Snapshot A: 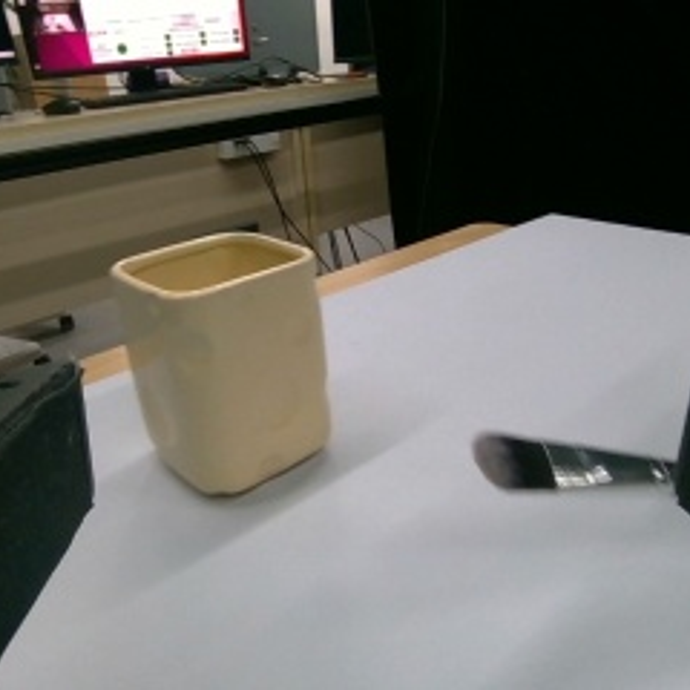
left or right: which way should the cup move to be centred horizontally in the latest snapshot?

Right.

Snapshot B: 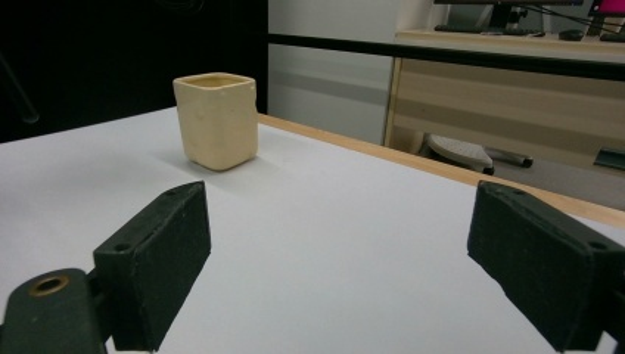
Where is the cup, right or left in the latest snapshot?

Left.

